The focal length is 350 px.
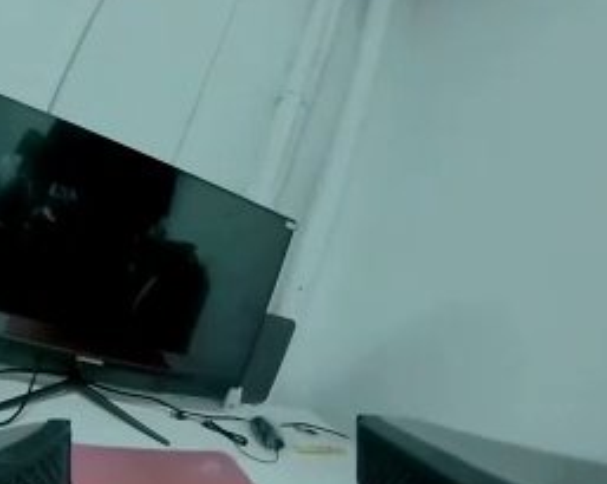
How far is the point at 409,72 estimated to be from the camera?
128.9 cm

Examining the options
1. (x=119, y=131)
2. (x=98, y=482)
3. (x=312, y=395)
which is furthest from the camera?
(x=312, y=395)

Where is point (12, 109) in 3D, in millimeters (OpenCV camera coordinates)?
(-419, -203, 402)

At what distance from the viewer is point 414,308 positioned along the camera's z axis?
3.315 feet

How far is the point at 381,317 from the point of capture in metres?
1.071

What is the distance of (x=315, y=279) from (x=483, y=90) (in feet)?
2.582

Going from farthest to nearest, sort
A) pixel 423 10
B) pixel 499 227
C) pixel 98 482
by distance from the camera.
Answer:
pixel 423 10 → pixel 499 227 → pixel 98 482

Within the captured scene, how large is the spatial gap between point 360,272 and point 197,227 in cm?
68.8

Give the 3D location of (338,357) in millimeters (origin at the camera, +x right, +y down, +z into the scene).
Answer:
(119, 367, 1119)

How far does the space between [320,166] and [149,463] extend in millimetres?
876

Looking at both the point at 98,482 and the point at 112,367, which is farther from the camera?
the point at 112,367

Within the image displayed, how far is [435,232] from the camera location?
1038mm

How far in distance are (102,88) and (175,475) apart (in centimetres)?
78.5

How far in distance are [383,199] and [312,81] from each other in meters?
0.455

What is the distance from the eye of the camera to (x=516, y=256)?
0.864 metres

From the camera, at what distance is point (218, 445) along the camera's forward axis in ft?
2.067

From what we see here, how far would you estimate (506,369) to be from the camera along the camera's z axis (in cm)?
79.3

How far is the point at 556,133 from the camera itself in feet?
2.848

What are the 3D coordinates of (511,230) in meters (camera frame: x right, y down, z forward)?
(0.537, -0.031, 0.891)

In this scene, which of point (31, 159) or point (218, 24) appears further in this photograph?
point (218, 24)

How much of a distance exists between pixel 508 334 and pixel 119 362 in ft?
2.810

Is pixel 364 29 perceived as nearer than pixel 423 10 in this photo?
Yes

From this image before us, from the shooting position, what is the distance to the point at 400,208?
1147mm
